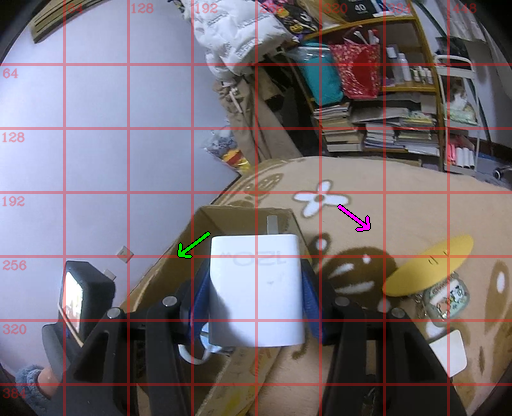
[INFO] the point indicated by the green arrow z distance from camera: 246 mm
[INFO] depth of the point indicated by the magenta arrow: 249 mm
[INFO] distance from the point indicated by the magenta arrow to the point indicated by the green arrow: 264 mm
